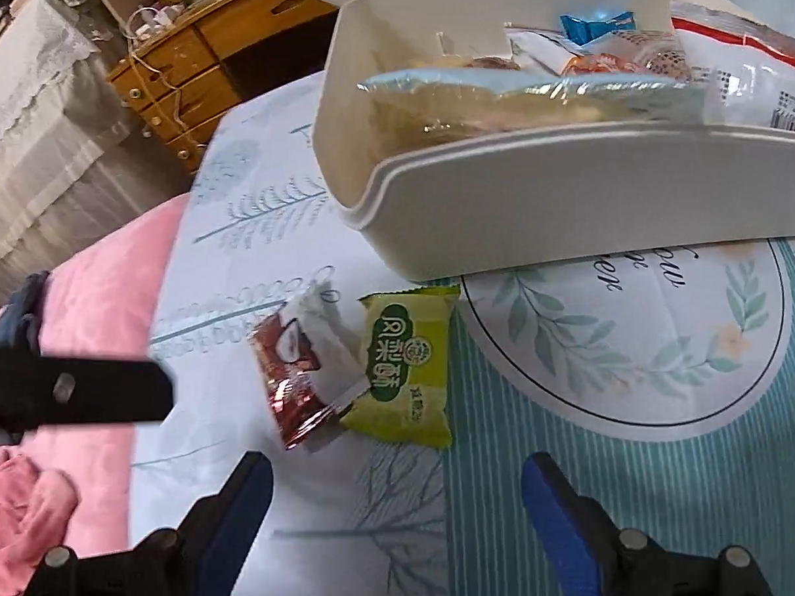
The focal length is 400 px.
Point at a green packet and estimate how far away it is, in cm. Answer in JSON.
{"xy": [404, 352], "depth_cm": 17.3}
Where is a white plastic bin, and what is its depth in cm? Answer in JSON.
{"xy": [539, 195], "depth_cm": 13.7}
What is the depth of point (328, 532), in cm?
16.7
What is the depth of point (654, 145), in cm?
10.6
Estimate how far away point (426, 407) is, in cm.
16.2
